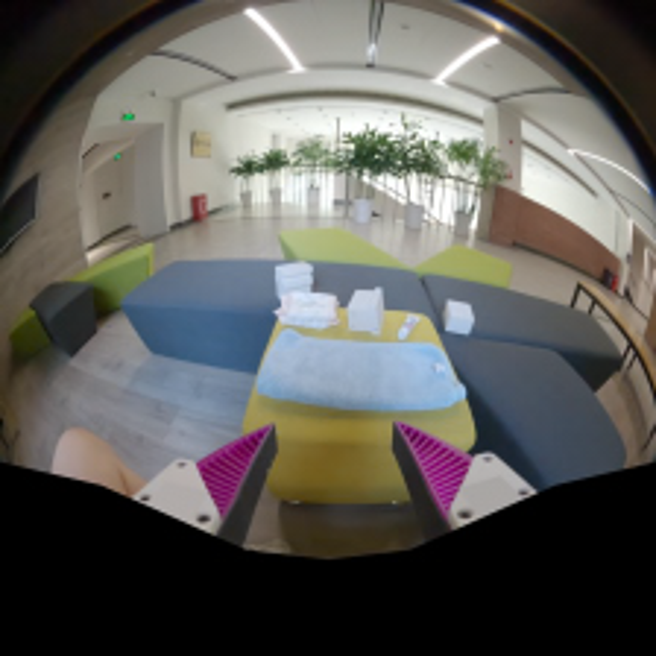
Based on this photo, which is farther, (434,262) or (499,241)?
(499,241)

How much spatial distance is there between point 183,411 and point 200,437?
0.161 meters

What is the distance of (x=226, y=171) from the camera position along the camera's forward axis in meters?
5.417

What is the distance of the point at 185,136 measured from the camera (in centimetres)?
350.4

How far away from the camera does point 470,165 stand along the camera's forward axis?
3267mm

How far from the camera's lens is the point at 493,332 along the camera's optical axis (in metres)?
0.708

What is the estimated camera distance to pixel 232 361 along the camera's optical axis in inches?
40.96

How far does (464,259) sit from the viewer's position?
1.387 meters

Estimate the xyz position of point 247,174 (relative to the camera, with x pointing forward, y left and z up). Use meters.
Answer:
(5.601, 2.121, 4.014)

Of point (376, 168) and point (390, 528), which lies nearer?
point (390, 528)

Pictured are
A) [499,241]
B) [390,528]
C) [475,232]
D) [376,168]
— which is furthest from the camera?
[475,232]

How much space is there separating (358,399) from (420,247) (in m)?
3.078

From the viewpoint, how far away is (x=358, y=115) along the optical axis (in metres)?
5.112

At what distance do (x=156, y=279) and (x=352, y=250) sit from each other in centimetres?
104.0

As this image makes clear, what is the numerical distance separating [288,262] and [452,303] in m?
0.713

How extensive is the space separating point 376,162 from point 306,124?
4.008m

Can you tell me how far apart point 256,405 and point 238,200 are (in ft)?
24.382

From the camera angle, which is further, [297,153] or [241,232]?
[297,153]

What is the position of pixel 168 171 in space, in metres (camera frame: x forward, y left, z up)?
(3.541, 3.148, 3.070)

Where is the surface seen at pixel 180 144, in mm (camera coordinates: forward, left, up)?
(3476, 3029, 3725)

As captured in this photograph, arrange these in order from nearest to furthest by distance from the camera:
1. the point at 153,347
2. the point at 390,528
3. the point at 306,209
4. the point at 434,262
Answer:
the point at 390,528
the point at 153,347
the point at 434,262
the point at 306,209

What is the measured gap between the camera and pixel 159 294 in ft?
2.973

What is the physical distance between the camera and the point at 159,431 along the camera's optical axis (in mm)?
767
